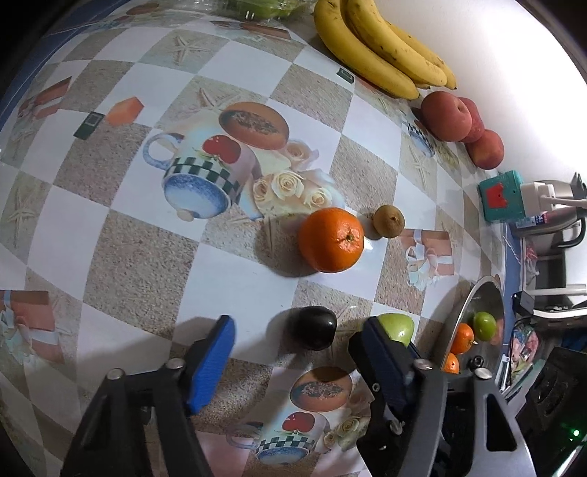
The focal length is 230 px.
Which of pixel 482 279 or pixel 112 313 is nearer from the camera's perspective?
pixel 112 313

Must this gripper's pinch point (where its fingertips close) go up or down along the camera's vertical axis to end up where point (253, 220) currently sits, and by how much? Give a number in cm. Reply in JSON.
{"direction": "up", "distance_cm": 5.9}

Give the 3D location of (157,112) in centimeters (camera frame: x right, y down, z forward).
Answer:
(-9.9, -10.4, 11.2)

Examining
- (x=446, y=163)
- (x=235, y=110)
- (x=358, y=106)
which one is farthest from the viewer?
(x=446, y=163)

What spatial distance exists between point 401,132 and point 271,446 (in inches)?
12.41

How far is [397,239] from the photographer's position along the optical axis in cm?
18.1

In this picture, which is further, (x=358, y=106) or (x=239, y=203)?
(x=358, y=106)

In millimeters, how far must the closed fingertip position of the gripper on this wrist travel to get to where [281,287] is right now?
22

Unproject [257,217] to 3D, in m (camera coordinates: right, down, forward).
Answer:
(-0.025, -0.026, 0.138)

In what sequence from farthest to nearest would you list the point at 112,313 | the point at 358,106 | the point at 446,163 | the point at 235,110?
the point at 446,163 → the point at 358,106 → the point at 235,110 → the point at 112,313

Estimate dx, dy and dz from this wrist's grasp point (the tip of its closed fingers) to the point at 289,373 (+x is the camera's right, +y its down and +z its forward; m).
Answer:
(-0.005, 0.043, 0.008)

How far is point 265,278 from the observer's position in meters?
0.14

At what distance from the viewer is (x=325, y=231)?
120 mm

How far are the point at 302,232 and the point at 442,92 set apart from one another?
0.901 ft

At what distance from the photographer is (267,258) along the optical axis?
0.455ft

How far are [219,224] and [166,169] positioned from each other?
0.05 metres

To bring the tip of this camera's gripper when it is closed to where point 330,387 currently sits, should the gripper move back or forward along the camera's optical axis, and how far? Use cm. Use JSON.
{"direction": "forward", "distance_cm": 1.9}

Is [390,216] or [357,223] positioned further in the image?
[390,216]

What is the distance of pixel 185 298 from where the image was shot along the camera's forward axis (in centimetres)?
11.8

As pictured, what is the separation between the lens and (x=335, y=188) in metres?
0.16

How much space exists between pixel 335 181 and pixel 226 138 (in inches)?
3.36

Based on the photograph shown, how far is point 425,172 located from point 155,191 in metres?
0.25

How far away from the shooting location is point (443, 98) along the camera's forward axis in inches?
7.19

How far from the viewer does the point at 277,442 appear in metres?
0.13

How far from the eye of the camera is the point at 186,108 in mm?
120

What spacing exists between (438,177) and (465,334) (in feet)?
0.60

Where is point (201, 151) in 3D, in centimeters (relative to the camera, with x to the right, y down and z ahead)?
(-6.2, -6.9, 12.5)
